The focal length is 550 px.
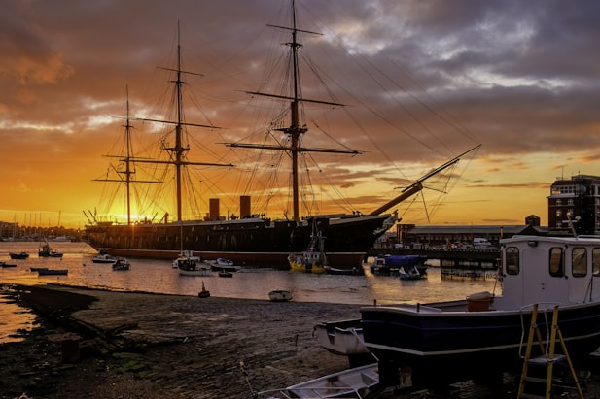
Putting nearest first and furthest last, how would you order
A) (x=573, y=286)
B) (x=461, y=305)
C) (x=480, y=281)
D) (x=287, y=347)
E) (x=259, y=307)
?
1. (x=573, y=286)
2. (x=461, y=305)
3. (x=287, y=347)
4. (x=259, y=307)
5. (x=480, y=281)

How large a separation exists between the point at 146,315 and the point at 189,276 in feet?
143

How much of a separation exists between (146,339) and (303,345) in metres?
6.40

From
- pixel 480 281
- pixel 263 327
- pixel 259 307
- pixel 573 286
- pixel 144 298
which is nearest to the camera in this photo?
pixel 573 286

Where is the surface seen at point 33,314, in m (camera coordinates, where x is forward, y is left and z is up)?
(33.86, 16.84, -7.29)

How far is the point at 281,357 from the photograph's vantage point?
52.0ft

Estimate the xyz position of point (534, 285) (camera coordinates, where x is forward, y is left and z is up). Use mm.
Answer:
(12418, -5259, -1971)

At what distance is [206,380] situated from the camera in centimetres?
1422

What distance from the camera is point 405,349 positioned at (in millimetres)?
10686

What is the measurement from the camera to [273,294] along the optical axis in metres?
34.6

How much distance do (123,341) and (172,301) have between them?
1257 centimetres

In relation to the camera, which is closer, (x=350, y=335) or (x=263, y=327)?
(x=350, y=335)

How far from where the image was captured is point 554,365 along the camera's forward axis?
421 inches

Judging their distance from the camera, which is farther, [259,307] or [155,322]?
[259,307]

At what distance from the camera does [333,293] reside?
166 feet

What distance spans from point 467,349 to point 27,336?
21.5m

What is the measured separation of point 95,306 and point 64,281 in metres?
37.2

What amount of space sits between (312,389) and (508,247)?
5757 mm

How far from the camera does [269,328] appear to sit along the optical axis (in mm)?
21161

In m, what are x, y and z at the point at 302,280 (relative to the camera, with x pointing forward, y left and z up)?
(65.21, -0.31, -9.76)

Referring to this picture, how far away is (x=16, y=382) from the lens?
1547cm

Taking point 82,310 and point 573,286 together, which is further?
point 82,310

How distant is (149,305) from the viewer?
101 ft
